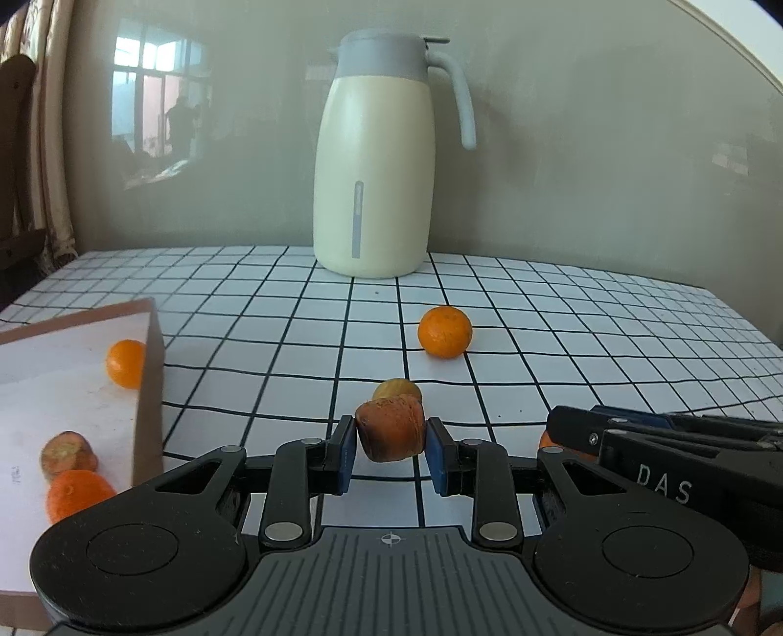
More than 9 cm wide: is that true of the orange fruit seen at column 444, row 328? No
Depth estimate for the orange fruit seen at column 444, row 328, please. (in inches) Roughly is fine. 10 in from the camera.
